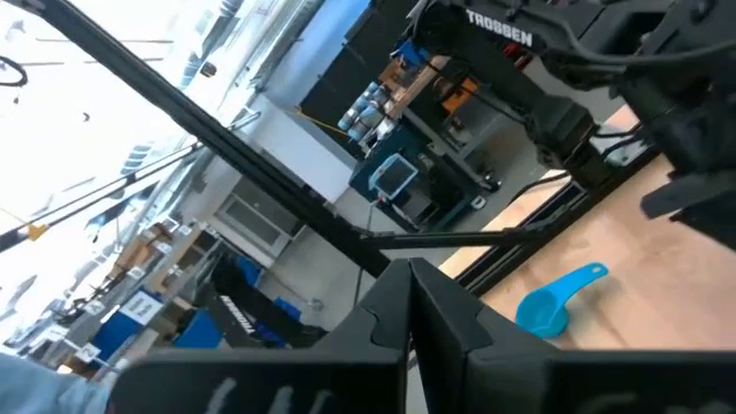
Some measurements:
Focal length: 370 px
### The spot at (184, 319) and the spot at (441, 221): which one is nearer to the camera?
the spot at (441, 221)

### I want to know how far the spot at (160, 135) is from the camera. Measure in m.
approx. 4.65m

### Work out how far the spot at (290, 160) is from the camera's viewpoint. Measure in m.
approx. 5.03m

### Can you see whether the spot at (363, 101) or the spot at (209, 162) is farther from the camera?
the spot at (209, 162)

### Quick one: depth of the spot at (499, 165) in m?
approx. 2.98m

### What's the distance between the spot at (441, 221) and the spot at (363, 101) in m?
approx. 1.10m

